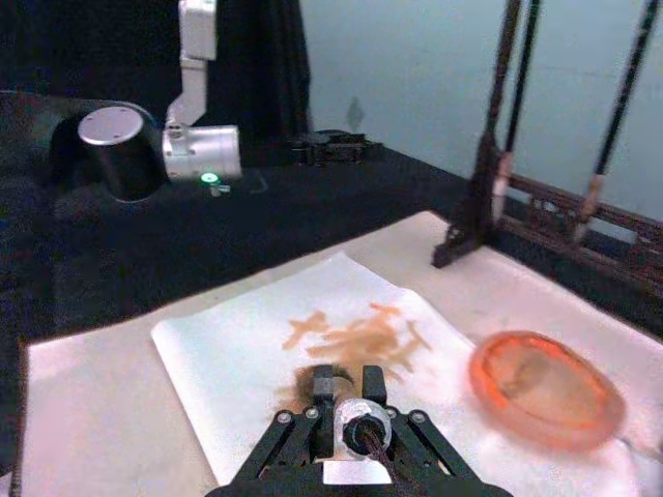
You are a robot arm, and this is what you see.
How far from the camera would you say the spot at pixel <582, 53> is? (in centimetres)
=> about 46.0 cm
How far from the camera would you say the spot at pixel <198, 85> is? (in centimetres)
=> about 35.4 cm
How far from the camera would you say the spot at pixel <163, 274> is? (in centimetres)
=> about 49.0 cm
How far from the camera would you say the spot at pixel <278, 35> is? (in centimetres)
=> about 94.7 cm
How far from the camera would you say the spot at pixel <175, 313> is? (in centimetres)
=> about 42.6 cm
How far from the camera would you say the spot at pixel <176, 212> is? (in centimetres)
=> about 63.6 cm
